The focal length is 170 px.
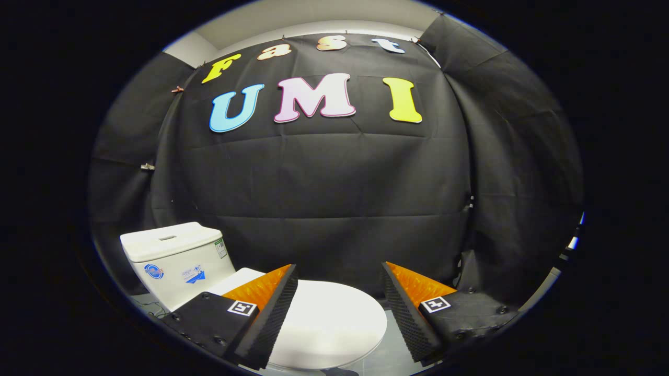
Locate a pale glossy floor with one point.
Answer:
[389, 360]

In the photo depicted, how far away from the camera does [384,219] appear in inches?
26.54

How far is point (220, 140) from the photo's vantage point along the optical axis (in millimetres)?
661

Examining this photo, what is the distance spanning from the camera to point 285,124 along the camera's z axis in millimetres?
668

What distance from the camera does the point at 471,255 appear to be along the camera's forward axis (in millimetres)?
617

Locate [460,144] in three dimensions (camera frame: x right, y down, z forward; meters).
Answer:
(0.595, -0.283, 0.646)

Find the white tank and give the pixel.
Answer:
[175, 258]

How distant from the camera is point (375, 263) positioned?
2.221 ft

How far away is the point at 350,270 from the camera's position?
0.677 m

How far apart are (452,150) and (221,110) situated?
121.2cm

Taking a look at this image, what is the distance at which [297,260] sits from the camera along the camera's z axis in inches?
26.52

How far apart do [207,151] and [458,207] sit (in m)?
1.276

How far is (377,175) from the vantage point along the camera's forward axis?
672 millimetres

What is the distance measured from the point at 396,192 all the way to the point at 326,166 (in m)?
0.308

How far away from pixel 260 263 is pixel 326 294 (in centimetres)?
47.0

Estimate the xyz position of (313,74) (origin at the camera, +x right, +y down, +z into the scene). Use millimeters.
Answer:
(-130, -712, 662)
